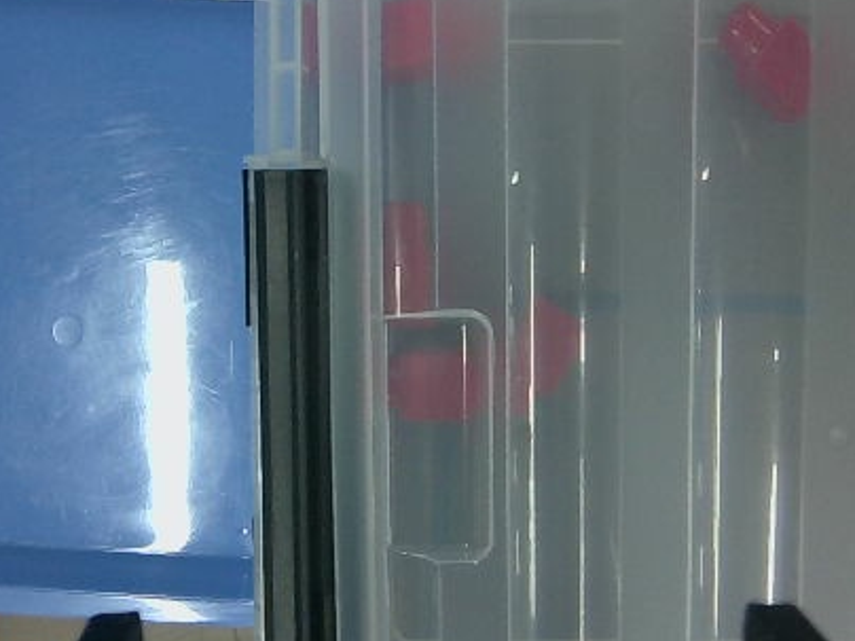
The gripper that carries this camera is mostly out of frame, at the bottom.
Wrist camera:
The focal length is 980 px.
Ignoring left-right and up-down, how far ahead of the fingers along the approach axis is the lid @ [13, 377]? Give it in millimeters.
I'd say 325 millimeters.
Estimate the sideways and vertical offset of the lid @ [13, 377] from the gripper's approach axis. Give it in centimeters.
In the gripper's own frame, pointing the fingers straight at the lid @ [13, 377] calls for a shift of 18.8 centimeters left and 3.0 centimeters down.
